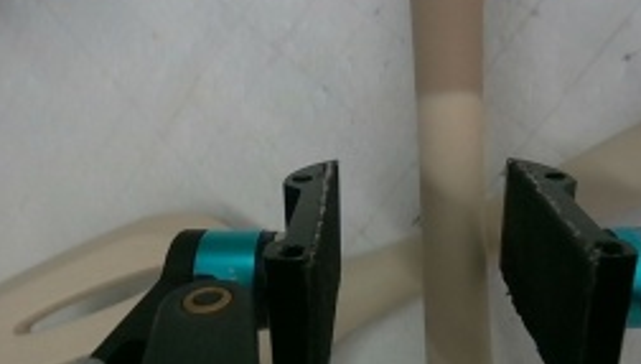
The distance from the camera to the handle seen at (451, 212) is 97 mm.
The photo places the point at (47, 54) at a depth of 231 mm.
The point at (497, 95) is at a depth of 133 mm.
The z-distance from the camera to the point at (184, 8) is 194 mm.
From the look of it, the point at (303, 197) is 91 mm from the camera.
